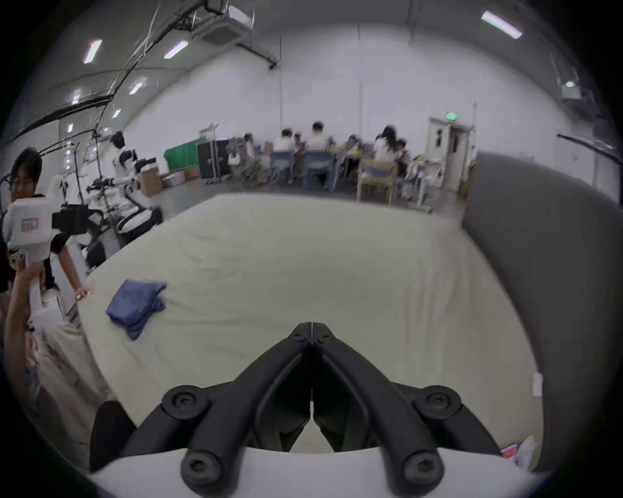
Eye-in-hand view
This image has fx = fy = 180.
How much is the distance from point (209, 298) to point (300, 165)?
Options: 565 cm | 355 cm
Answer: 355 cm
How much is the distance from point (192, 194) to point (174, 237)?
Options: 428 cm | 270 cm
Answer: 428 cm
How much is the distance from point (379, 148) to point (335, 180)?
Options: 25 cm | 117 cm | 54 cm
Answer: 117 cm
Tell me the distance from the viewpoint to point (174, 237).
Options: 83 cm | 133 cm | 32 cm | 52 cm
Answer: 83 cm
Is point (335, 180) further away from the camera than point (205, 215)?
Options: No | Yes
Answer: Yes
